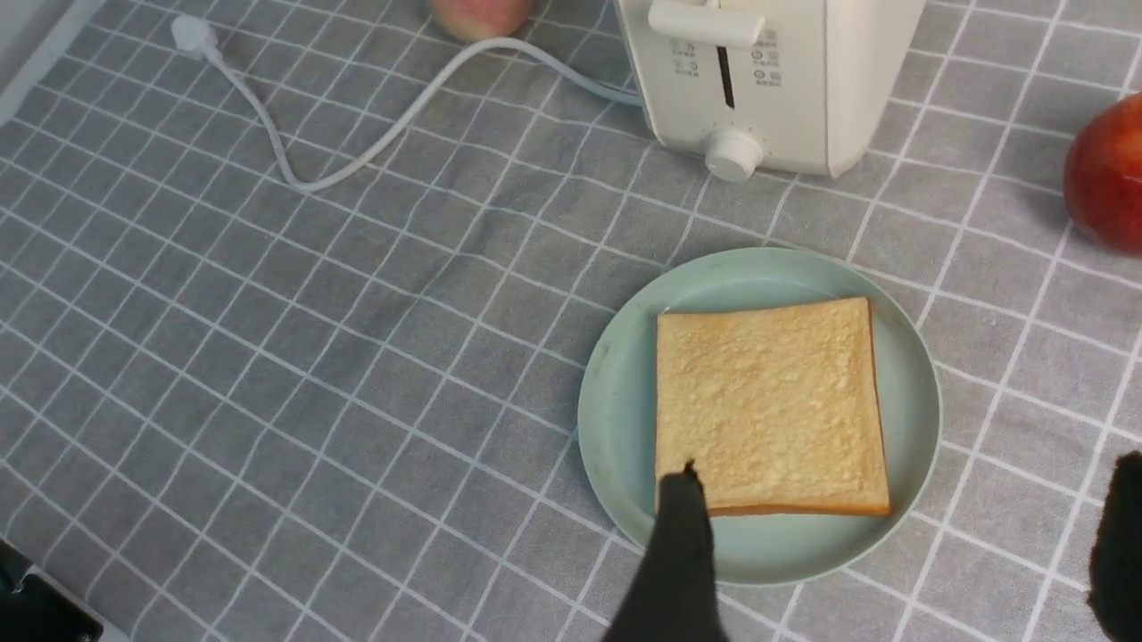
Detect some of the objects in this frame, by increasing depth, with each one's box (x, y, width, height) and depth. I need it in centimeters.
- slice of toast: [655, 298, 236, 217]; 40.2 cm
- white toaster: [615, 0, 309, 181]; 41.7 cm
- light green plate: [578, 248, 363, 338]; 45.8 cm

